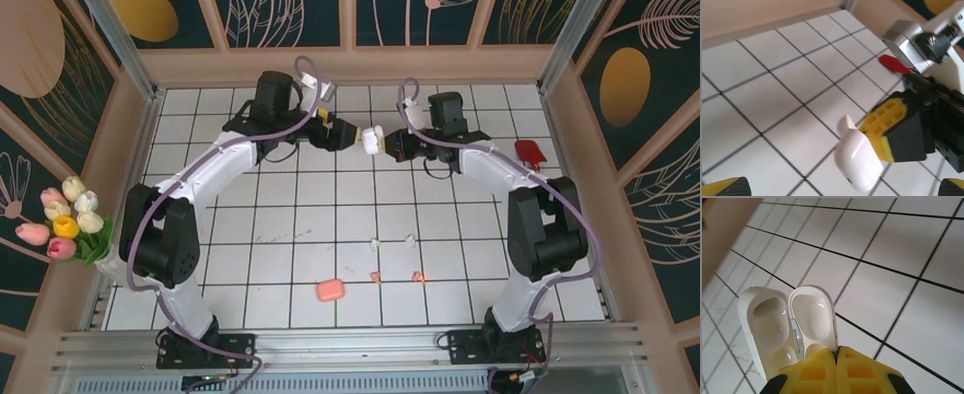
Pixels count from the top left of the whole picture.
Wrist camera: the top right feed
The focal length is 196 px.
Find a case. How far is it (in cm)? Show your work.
Location: (857, 160)
Edges: (838, 168), (870, 142)
Apparent size = √((870 − 838)² + (168 − 142)²) = 41 px
Real size ≈ 3.2 cm
Depth = focal length × real size ÷ apparent size = 196 × 3.2 ÷ 41 = 15.3 cm
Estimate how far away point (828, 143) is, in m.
0.355
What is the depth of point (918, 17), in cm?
59.3
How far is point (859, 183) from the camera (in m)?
0.158
